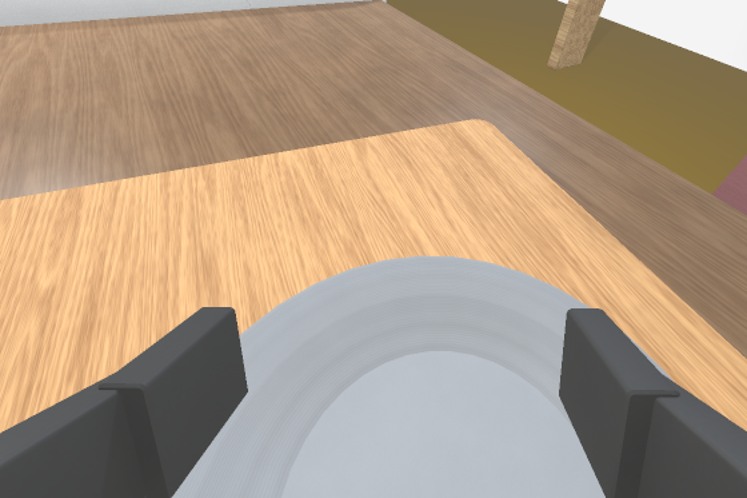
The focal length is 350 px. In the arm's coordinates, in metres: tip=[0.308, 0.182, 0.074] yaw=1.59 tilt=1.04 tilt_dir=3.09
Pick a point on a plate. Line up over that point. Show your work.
Plate: pixel (399, 419)
Going straight down, the gripper lands at: (391, 444)
Offset right in the picture ~ 0.003 m
Offset up in the picture ~ 0.010 m
Picture right, in the arm's axes = (cos(yaw), sin(yaw)) = (cos(1.59), sin(1.59)) = (-0.019, 1.000)
Picture up, in the arm's axes = (-sin(yaw), cos(yaw)) = (-1.000, -0.019)
Move = offset right * picture right + offset up * picture up = 0.003 * (-0.019, 1.000) + 0.010 * (-1.000, -0.019) = (-0.010, 0.003) m
Goal = tip + move = (0.308, 0.182) + (-0.010, 0.003) = (0.298, 0.185) m
Distance to move = sqrt((-0.010)**2 + 0.003**2) = 0.010 m
Lined up before the move (within 0.02 m)? 0.010 < 0.02, so yes
